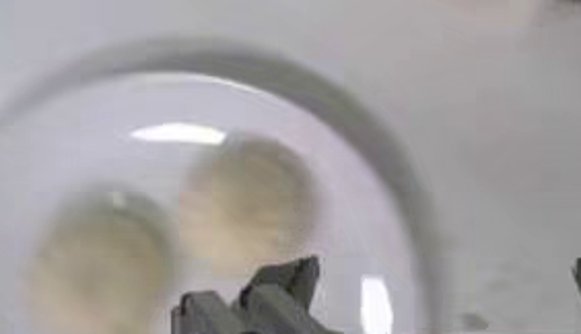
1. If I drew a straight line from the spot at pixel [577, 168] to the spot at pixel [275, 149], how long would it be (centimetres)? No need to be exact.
21 cm.
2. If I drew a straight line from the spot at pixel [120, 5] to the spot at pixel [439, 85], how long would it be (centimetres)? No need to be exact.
21 cm.
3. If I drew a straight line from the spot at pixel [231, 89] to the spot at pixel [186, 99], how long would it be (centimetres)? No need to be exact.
3 cm.
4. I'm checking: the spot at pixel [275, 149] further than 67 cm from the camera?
No.
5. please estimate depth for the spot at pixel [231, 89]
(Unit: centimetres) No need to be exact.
43 cm.
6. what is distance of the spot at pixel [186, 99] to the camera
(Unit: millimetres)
435 mm.
